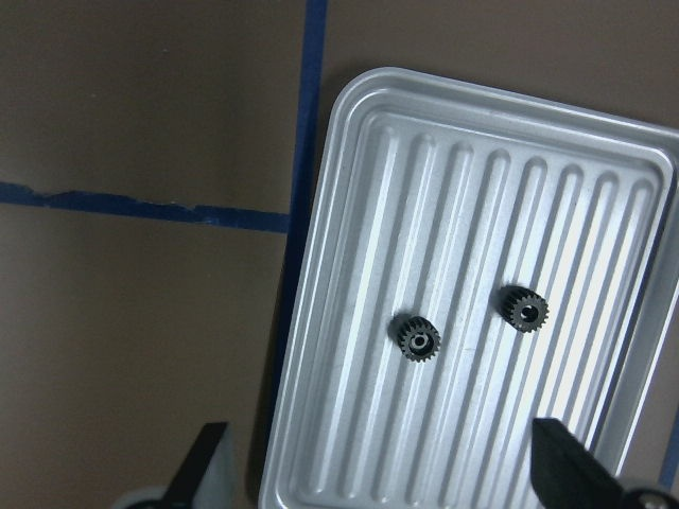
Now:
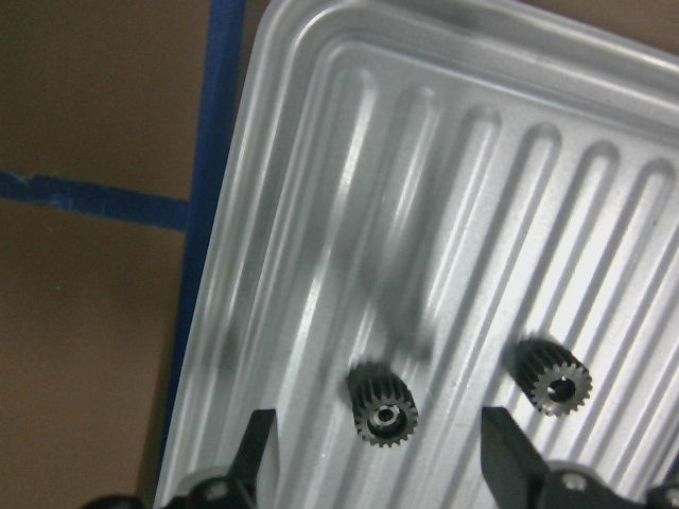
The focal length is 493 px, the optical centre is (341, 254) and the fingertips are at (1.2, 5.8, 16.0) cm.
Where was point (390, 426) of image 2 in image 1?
[423, 348]
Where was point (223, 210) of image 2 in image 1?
[312, 217]
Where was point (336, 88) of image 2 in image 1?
[374, 139]
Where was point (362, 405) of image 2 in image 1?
[404, 334]
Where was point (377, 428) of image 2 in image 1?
[414, 350]
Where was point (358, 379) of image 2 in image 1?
[399, 322]
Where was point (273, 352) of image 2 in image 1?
[344, 306]
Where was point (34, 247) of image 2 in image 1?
[195, 250]
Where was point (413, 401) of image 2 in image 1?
[436, 330]
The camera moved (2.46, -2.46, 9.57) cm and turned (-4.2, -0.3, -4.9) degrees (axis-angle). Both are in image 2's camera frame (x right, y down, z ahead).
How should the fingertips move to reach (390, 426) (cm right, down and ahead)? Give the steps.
Match in image 1: (423, 348)
Lens distortion: small
Without the rotation = (423, 348) rotated by (4.2, 0.3, 4.9) degrees = (418, 318)
Disparity in y = 318 - 426 = -108 px
Pixels from centre = 318 - 254 = 64 px
Depth = (focal length * move down - pixels from centre * move ahead) / disparity = (493 * (-2.46) - 64 * 9.57) / (-108) = (-1212.78 - 612.48) / (-108) = -1825.26 / (-108) = 16.9 cm
Right of the camera = (x - centre x) * depth / focal length = (390 - 341) * 16.9 / 493 = 1.7 cm
Down from the camera = (y - centre y) * depth / focal length = (426 - 254) * 16.9 / 493 = 5.9 cm
Offset = (right, down, depth) - fingertips = (1.7, 5.9, 16.9) - (1.2, 5.8, 16.0) = (0.5, 0.1, 0.9) cm
Between the fingers? maybe
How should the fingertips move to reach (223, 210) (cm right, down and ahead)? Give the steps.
Match in image 1: (312, 217)
Lens distortion: small
Without the rotation = (312, 217) rotated by (4.2, 0.3, 4.9) degrees = (319, 178)
Disparity in x = 319 - 223 = 96 px
Pixels from centre = 319 - 341 = -22 px
Depth = (focal length * move right - pixels from centre * move ahead) / disparity = (493 * 2.46 - (-22) * 9.57) / 96 = (1212.78 - (-210.54)) / 96 = 1423.32 / 96 = 14.8 cm
Right of the camera = (x - centre x) * depth / focal length = (223 - 341) * 14.8 / 493 = -3.5 cm
Down from the camera = (y - centre y) * depth / focal length = (210 - 254) * 14.8 / 493 = -1.3 cm
Offset = (right, down, depth) - fingertips = (-3.5, -1.3, 14.8) - (1.2, 5.8, 16.0) = (-4.7, -7.1, -1.2) cm
Between the fingers? no
